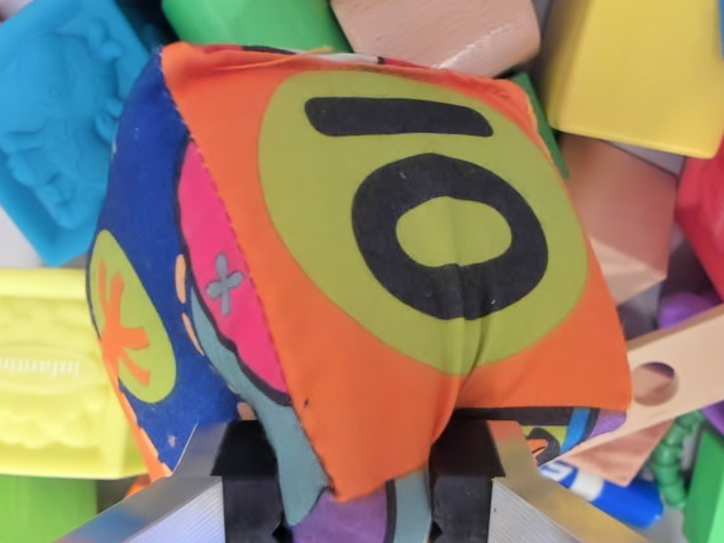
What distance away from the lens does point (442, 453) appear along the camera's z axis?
9.3 centimetres

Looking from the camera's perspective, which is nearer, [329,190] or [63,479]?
[329,190]

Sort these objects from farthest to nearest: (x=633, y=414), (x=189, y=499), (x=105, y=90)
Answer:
(x=633, y=414) → (x=105, y=90) → (x=189, y=499)

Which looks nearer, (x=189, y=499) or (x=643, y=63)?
(x=189, y=499)

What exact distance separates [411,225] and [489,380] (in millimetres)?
27

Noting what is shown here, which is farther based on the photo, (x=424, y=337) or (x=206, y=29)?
(x=206, y=29)

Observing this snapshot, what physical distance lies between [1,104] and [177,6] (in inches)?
1.97

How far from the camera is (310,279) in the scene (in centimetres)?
9.0

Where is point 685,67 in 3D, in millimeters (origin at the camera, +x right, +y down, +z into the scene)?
(84, -53, 165)

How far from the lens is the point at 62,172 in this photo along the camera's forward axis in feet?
0.552

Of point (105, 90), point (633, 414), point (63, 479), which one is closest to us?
point (105, 90)

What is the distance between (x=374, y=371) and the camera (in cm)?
8.8

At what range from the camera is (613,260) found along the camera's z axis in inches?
7.91

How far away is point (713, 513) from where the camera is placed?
221mm

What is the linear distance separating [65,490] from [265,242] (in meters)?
0.183

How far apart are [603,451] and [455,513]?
155 mm

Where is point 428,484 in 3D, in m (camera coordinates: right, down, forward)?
(0.009, 0.030, 0.090)

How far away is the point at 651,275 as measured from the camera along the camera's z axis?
200mm

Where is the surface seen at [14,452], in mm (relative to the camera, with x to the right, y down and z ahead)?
(-93, 48, 176)

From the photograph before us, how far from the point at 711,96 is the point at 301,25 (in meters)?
0.109

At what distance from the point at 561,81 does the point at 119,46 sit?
0.113 m

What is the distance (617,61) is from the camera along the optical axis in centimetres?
16.5

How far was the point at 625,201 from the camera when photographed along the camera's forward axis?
7.99 inches
